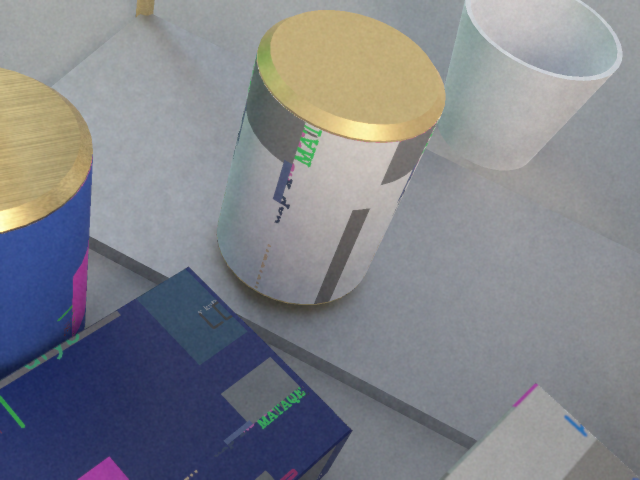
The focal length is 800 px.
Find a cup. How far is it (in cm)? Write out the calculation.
Position in the image: (513, 92)
Opposite edges: (450, 64), (589, 97)
Apparent span = √((589 - 450)² + (97 - 64)²) = 143 px
True span ≈ 7.6 cm
Depth = focal length × true span / apparent span = 800 × 7.6 / 143 = 42.5 cm
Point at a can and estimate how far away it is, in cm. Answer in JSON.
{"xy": [324, 153], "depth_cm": 28.8}
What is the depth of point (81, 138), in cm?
25.7
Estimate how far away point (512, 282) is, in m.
0.40
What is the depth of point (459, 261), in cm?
40.4
